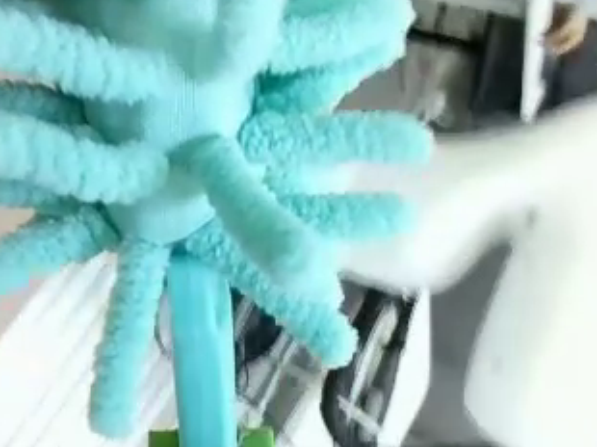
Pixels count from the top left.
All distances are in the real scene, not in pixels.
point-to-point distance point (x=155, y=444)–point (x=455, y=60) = 2696 millimeters
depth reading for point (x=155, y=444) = 133 millimeters
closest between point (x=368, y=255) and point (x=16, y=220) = Point (x=16, y=220)
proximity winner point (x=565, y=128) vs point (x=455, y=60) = Point (x=565, y=128)
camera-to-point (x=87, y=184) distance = 95 millimeters
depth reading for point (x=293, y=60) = 110 millimeters
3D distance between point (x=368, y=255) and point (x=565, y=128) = 160 millimeters
